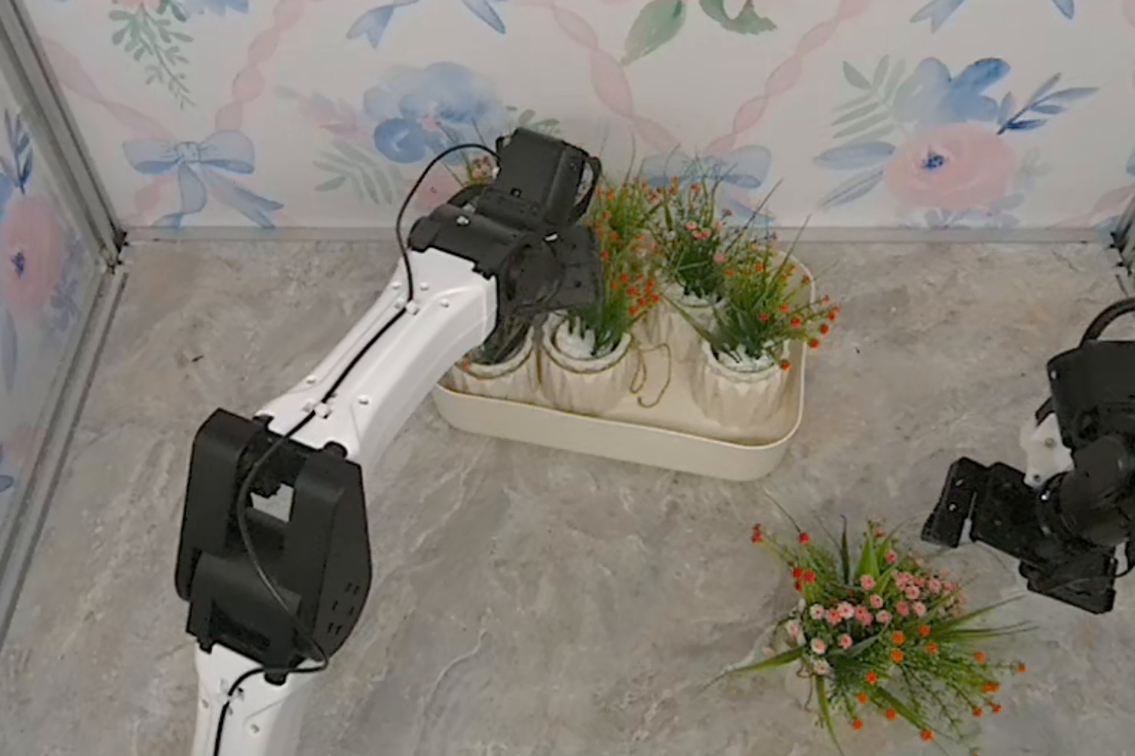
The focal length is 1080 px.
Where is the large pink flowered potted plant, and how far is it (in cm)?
(883, 635), 76.3 cm
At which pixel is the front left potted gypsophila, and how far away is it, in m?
(764, 297), 0.983 m
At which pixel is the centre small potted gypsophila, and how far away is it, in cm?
(692, 236), 103.6 cm
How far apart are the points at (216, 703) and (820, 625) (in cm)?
42.4
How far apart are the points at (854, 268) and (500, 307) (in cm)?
63.5
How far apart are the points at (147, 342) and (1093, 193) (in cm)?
107.1
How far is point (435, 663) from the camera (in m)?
0.920
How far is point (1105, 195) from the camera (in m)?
1.243
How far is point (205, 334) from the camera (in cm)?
115.0
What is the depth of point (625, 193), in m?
1.089
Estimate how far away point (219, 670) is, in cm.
60.0
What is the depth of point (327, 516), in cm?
54.8
